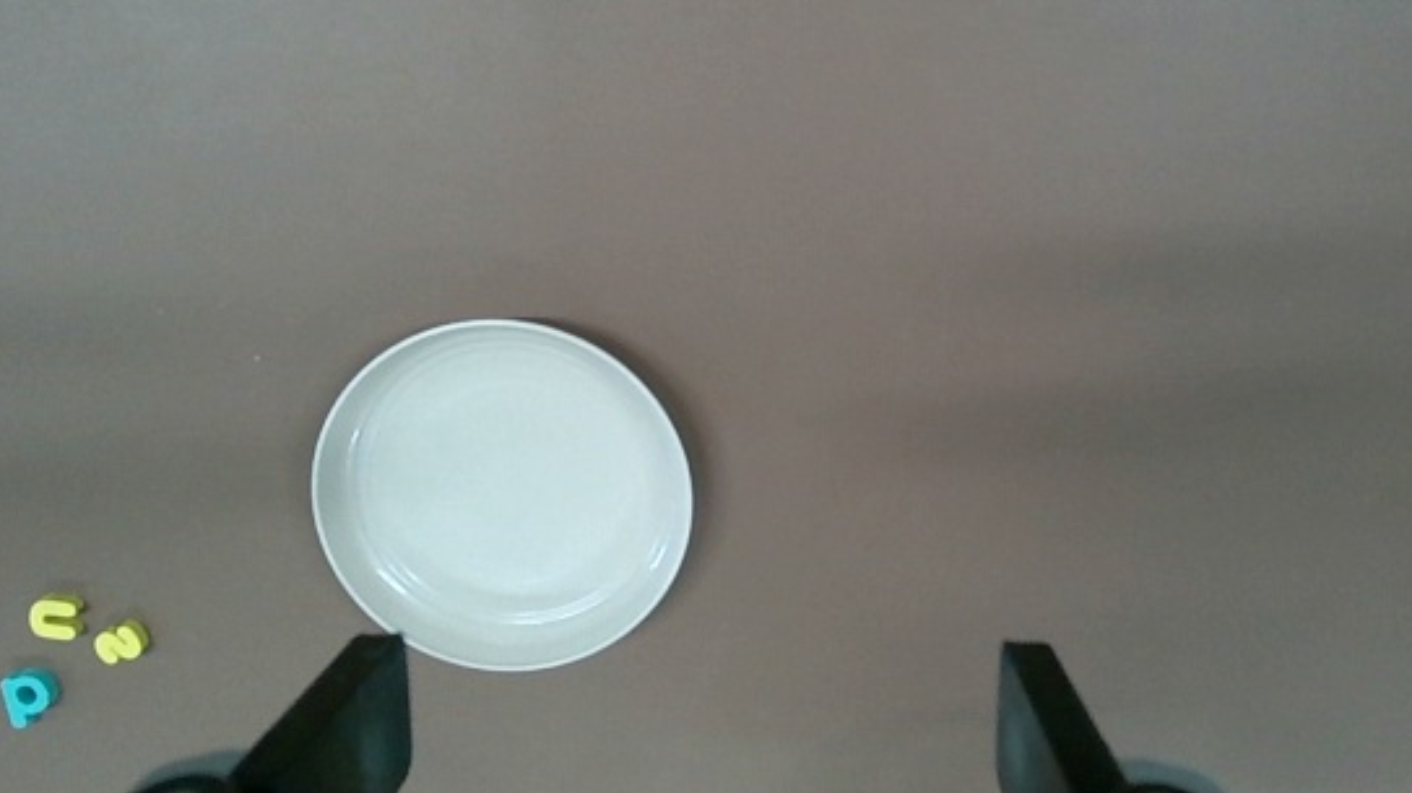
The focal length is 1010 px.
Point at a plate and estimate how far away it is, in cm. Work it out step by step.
Pixel: (497, 477)
Edge pixels: (313, 495), (690, 495)
Size in the image = 690 - 313 = 377 px
True size ≈ 19.8 cm
Distance from the camera = focal length × true size / size in the image = 1010 × 19.8 / 377 = 53.0 cm
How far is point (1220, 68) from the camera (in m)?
0.519
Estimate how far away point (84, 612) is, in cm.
56.1
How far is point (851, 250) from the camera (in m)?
0.533
